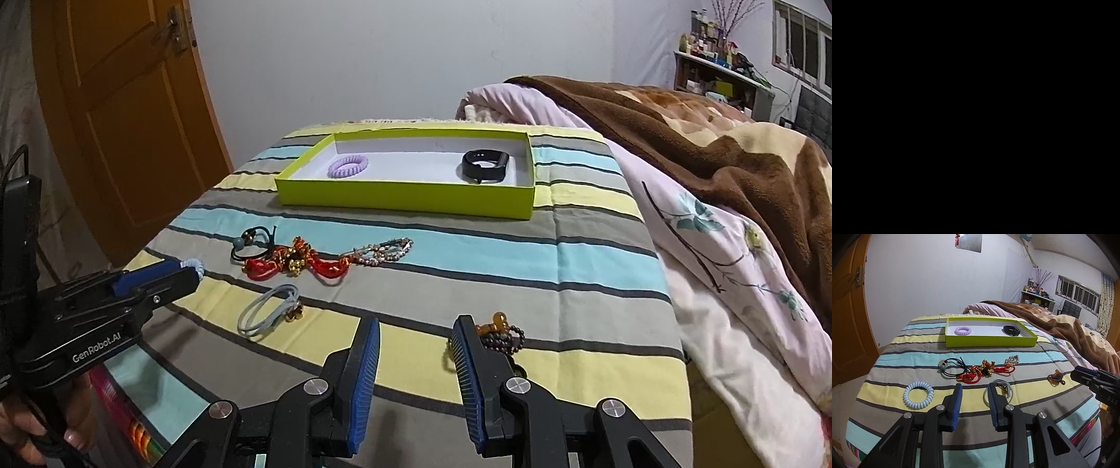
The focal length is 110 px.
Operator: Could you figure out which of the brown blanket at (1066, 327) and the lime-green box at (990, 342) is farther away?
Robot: It's the brown blanket.
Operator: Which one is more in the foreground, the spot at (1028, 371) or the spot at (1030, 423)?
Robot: The spot at (1030, 423) is closer.
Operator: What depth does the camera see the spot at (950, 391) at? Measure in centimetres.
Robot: Close to 17.7 cm.
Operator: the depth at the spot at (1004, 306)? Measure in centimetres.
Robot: The depth is 72.7 cm.
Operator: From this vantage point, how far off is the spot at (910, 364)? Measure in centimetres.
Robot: That's 21.5 cm.
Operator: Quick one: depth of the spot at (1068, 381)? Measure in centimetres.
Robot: About 20.5 cm.
